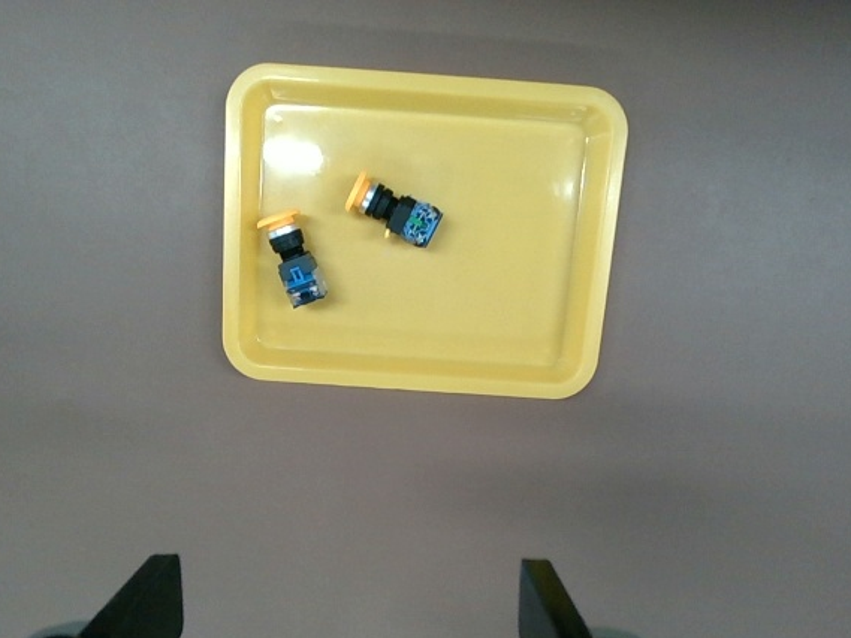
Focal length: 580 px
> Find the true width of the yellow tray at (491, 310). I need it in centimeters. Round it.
The yellow tray at (491, 310): about 34 cm.
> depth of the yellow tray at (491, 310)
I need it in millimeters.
The camera is 535 mm from the yellow tray at (491, 310).
